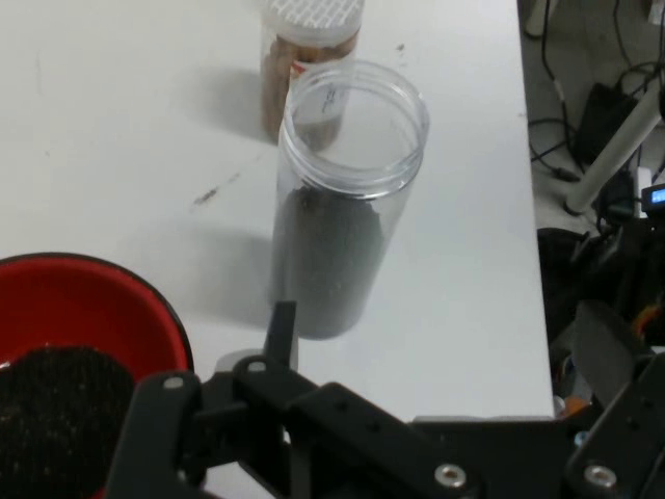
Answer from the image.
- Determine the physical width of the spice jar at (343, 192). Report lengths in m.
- 0.060 m.
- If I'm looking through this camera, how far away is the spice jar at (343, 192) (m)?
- 0.264 m.
